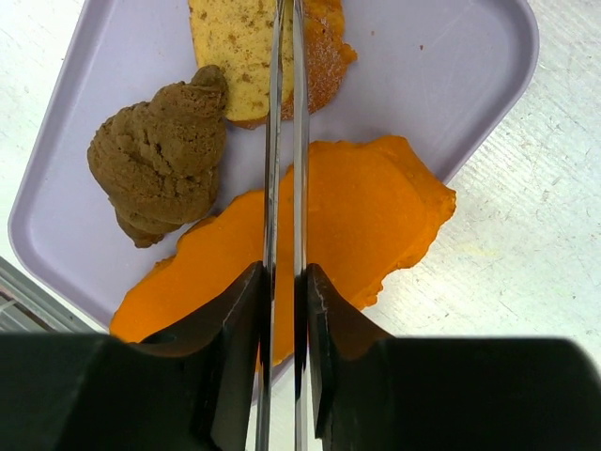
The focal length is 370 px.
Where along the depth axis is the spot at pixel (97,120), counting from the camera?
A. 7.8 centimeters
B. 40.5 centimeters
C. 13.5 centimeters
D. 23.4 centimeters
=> D.
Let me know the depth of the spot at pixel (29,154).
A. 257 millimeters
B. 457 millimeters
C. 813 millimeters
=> A.
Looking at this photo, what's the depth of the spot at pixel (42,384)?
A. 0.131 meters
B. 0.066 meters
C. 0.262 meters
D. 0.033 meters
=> D.
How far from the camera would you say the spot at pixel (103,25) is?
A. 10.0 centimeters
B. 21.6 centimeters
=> B.
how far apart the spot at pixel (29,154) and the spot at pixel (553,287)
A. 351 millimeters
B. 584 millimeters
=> A.
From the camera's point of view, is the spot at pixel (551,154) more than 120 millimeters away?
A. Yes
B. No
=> A.
